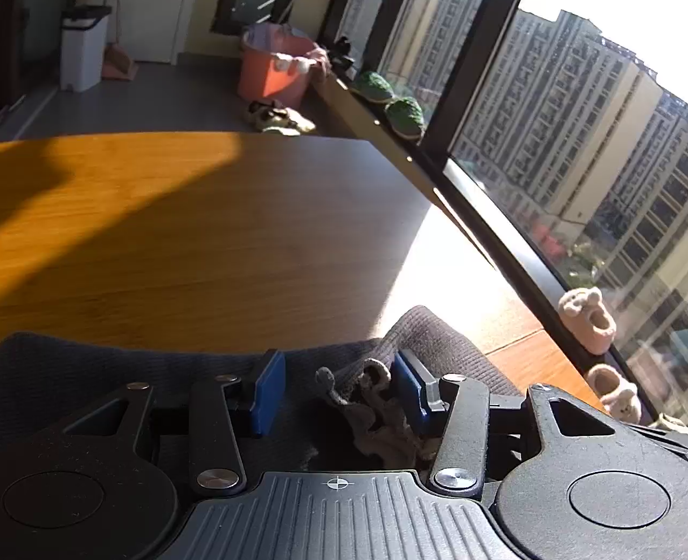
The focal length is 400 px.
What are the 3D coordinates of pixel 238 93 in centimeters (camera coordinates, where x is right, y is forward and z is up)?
(-52.1, 178.1, 91.7)

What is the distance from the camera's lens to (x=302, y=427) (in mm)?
150

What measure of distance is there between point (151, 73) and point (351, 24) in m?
1.15

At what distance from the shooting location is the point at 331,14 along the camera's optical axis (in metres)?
1.99

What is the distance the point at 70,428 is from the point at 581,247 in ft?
3.69

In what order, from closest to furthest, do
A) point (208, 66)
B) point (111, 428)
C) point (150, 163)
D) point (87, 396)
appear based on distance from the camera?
point (111, 428) < point (87, 396) < point (150, 163) < point (208, 66)

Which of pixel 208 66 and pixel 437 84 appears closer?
pixel 437 84

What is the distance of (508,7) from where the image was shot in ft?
3.02

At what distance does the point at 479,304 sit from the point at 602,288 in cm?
86.5

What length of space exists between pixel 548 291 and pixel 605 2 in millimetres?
806

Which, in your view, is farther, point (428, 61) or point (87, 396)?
point (428, 61)

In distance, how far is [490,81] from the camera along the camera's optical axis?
108.9cm

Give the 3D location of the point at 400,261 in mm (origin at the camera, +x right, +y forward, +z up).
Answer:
(38, 271, 12)

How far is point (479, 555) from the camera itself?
43 mm

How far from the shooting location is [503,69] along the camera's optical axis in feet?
3.41

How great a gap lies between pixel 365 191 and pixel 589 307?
0.65 meters

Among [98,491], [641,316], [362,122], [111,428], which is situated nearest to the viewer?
[98,491]

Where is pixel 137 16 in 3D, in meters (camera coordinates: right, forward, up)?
(-1.111, 1.592, 1.404)

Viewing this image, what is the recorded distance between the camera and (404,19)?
1.48 metres

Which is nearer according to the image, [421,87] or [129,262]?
[129,262]

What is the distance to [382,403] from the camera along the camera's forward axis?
145 millimetres

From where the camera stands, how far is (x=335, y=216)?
28.7 cm

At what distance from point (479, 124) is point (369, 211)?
1.04m
